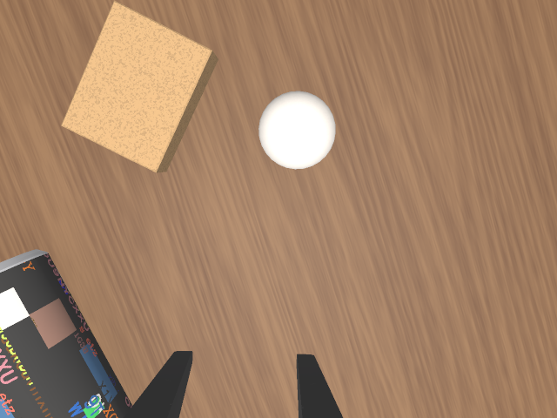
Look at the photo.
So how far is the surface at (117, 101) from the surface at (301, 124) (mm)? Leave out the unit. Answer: 105
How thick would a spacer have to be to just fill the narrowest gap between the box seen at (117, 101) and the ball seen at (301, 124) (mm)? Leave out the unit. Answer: 40
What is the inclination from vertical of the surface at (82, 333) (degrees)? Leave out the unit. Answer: 3
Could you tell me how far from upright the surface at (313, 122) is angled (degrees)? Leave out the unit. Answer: 66
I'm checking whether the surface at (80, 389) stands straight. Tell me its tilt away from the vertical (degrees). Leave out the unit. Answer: 31
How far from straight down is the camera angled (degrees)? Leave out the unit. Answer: 7
